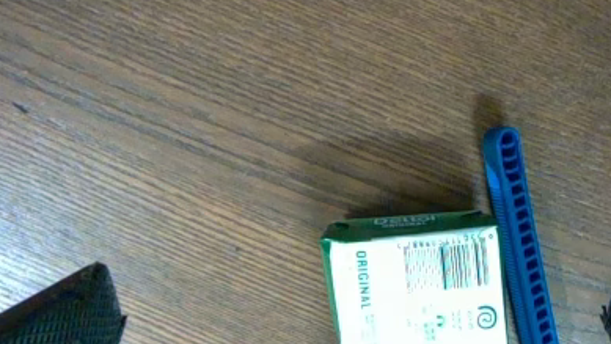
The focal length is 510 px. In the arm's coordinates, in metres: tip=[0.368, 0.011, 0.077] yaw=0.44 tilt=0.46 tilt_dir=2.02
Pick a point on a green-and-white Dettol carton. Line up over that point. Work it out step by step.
Green-and-white Dettol carton: at (415, 281)
Spot straight below the gripper: (367, 204)
Gap right in the image ≈ 0.016 m
Gap up in the image ≈ -0.018 m
Image right, in the arm's axes = (cos(yaw), sin(yaw)) = (cos(0.44), sin(0.44)) = (0.905, 0.426)
Image up, in the arm's axes = (-sin(yaw), cos(yaw)) = (-0.426, 0.905)
Move = gap right × image right + gap up × image up = 0.016 × (0.905, 0.426) + (-0.018) × (-0.426, 0.905) = (0.022, -0.009) m
Target = tip + move = (0.368, 0.011) + (0.022, -0.009) = (0.390, 0.002) m
Distance to move = √(0.022² + (-0.009)²) = 0.024 m
Already lined up (within 0.02 m)? 0.024 ≥ 0.02, so no
